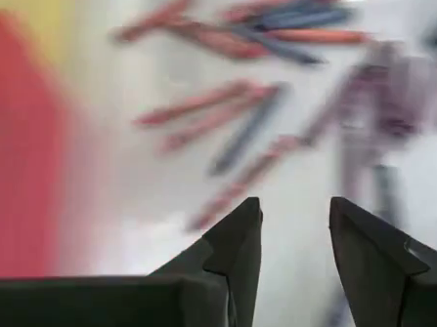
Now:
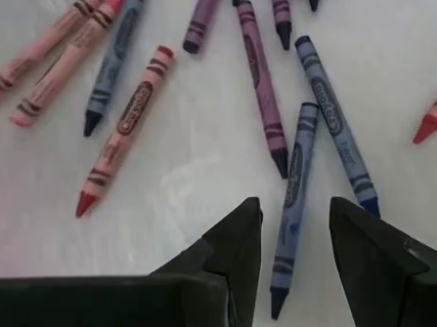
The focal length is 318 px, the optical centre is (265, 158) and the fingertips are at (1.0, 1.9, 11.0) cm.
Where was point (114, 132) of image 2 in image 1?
[233, 180]
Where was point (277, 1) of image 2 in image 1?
[371, 135]
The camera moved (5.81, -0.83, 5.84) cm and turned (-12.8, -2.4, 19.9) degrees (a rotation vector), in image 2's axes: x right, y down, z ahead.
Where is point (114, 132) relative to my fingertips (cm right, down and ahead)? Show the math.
Same point in image 1: (233, 180)
Lens distortion: small
Without the rotation = (233, 180) rotated by (12.8, 2.4, -19.9) degrees = (243, 117)
Parallax in x = 243 - 114 = 129 px
Pixels from centre = 243 - 265 = -22 px
Depth = (focal length * move right - pixels from centre * move ahead) / parallax = (318 * 5.81 - (-22) * 5.84) / 129 = (1847.58 - (-128.48)) / 129 = 1976.06 / 129 = 15.3 cm
Right of the camera = (x - centre x) * depth / focal length = (114 - 265) * 15.3 / 318 = -7.3 cm
Down from the camera = (y - centre y) * depth / focal length = (132 - 158) * 15.3 / 318 = -1.3 cm
Offset = (right, down, depth) - fingertips = (-7.3, -1.3, 15.3) - (1.0, 1.9, 11.0) = (-8.3, -3.2, 4.3) cm
Would closing now pinch that exact spot? no
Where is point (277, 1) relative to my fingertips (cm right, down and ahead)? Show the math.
Same point in image 1: (371, 135)
Lens distortion: small
Without the rotation = (371, 135) rotated by (12.8, 2.4, -19.9) degrees = (364, 21)
Parallax in x = 364 - 277 = 87 px
Pixels from centre = 364 - 265 = 99 px
Depth = (focal length * move right - pixels from centre * move ahead) / parallax = (318 * 5.81 - 99 * 5.84) / 87 = (1847.58 - 578.16) / 87 = 1269.42 / 87 = 14.6 cm
Right of the camera = (x - centre x) * depth / focal length = (277 - 265) * 14.6 / 318 = 0.6 cm
Down from the camera = (y - centre y) * depth / focal length = (1 - 158) * 14.6 / 318 = -7.2 cm
Offset = (right, down, depth) - fingertips = (0.6, -7.2, 14.6) - (1.0, 1.9, 11.0) = (-0.4, -9.1, 3.6) cm
Would closing now pinch that exact spot? no
